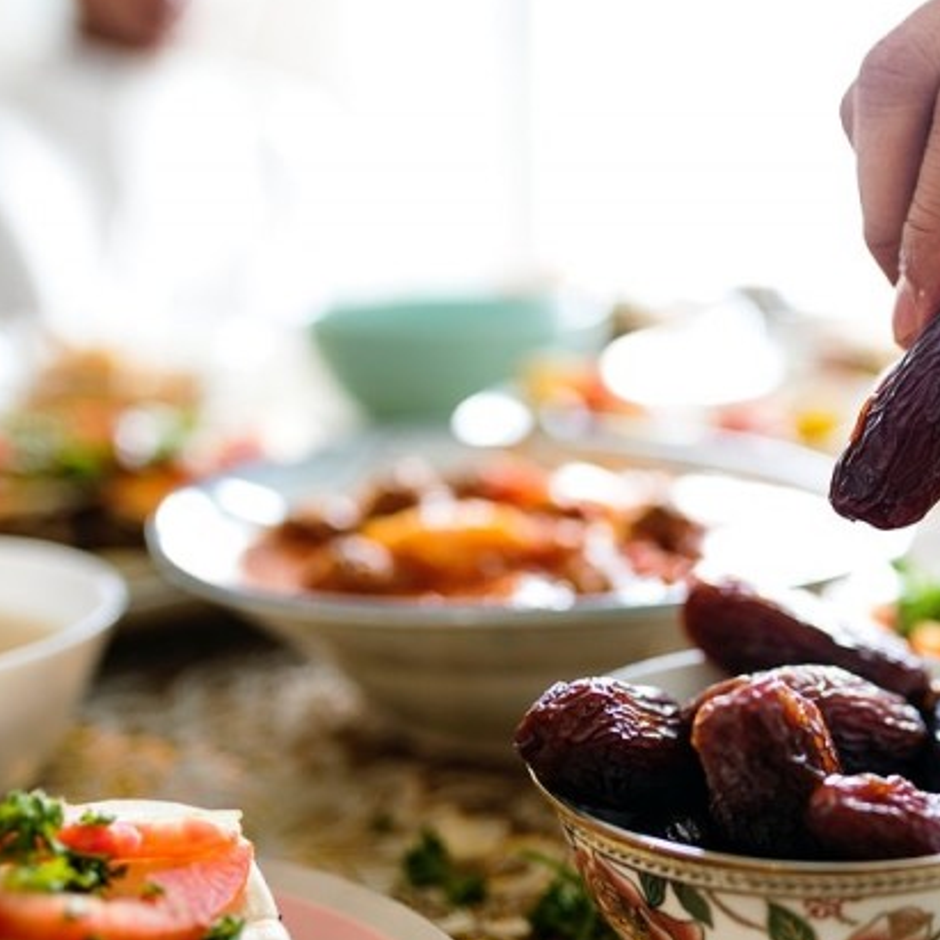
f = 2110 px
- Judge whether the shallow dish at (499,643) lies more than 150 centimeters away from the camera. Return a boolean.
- false
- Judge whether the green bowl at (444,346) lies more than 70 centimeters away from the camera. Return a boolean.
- true
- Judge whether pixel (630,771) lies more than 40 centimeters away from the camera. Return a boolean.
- true
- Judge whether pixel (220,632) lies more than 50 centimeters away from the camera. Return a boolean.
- true
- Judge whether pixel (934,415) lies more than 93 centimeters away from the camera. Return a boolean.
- false
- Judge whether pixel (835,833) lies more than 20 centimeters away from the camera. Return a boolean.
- true
